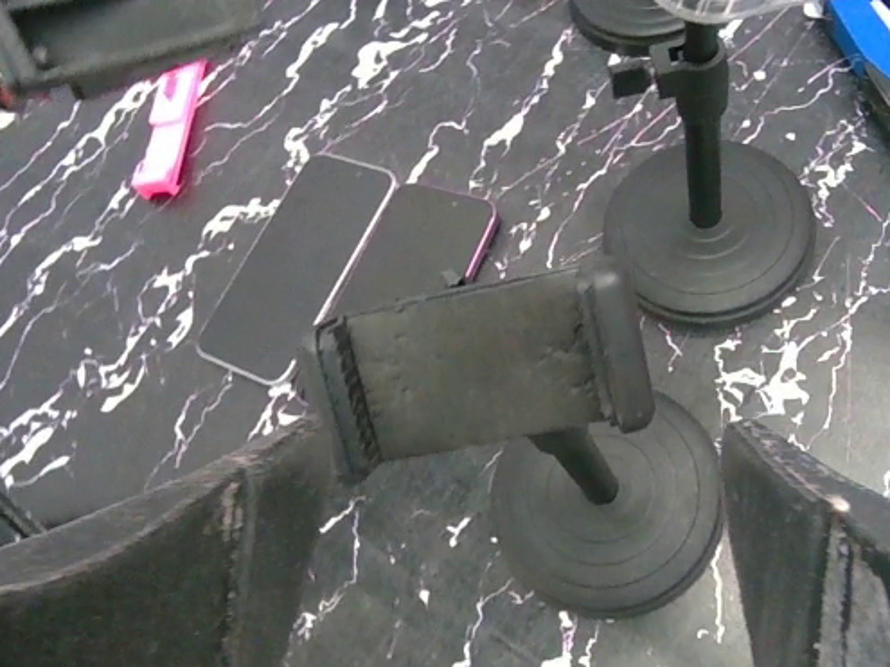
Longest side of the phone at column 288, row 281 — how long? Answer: Roughly 0.146 m.
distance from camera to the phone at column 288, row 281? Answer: 0.461 m, roughly.
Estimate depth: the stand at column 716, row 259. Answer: About 0.398 m from the camera.
